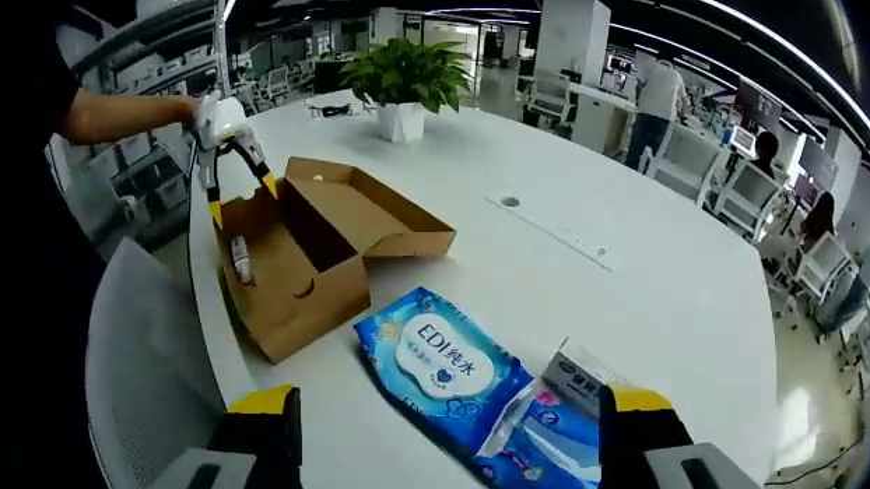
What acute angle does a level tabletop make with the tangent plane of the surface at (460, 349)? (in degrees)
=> 1
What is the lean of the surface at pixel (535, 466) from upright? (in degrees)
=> 53
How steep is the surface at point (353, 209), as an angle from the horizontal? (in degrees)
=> 30
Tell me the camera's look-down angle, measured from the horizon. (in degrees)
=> 39
